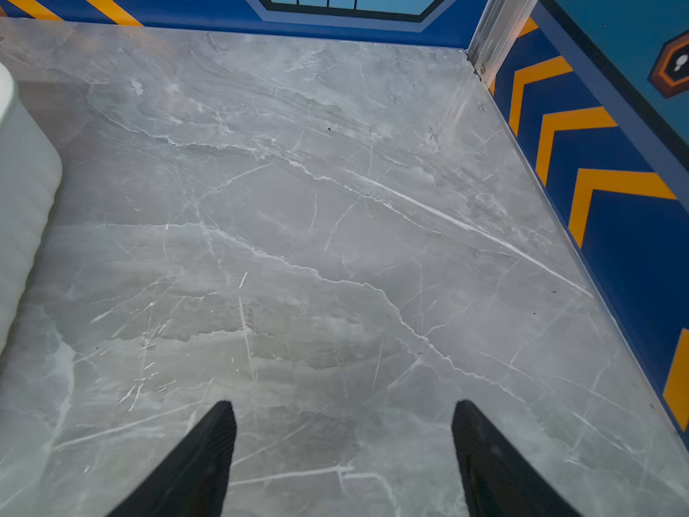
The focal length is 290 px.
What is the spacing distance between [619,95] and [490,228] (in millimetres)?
172

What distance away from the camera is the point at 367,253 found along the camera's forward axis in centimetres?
22.7

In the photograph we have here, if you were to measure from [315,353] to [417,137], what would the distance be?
0.222 m

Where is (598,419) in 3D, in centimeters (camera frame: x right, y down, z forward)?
(17.0, 10.1, 19.2)

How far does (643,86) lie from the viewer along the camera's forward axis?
0.787 ft

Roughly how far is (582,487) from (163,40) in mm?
507

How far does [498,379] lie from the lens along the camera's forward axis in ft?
0.644

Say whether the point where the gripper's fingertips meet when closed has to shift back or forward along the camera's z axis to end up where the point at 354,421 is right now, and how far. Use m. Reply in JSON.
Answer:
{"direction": "forward", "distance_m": 0.081}

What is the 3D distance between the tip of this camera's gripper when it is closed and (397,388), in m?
0.101

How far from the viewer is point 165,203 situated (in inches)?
8.86

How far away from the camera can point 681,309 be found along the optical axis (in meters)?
0.228

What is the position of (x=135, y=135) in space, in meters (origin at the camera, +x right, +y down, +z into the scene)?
(-0.179, -0.100, 0.251)

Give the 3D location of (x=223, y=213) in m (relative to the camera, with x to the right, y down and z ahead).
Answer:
(-0.094, -0.033, 0.227)

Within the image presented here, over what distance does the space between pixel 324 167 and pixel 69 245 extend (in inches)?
7.55

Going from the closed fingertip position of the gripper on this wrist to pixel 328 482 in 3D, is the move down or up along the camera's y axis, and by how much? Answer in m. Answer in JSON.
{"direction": "down", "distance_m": 0.066}

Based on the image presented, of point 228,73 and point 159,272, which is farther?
point 228,73

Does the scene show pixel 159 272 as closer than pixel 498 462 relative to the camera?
No

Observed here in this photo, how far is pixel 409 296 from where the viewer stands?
0.216 m

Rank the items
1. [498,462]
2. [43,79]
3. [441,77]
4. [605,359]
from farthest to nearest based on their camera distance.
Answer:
[441,77]
[43,79]
[605,359]
[498,462]

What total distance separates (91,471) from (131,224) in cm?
14.2

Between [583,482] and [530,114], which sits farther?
[530,114]

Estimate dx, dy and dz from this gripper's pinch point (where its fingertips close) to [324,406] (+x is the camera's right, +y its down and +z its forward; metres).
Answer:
(-0.013, 0.035, 0.082)

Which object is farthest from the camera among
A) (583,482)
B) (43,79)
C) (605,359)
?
(43,79)

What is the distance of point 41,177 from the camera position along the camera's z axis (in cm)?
19.5

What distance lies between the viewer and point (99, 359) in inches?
6.89

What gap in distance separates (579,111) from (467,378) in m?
0.294

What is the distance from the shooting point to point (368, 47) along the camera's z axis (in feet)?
1.164
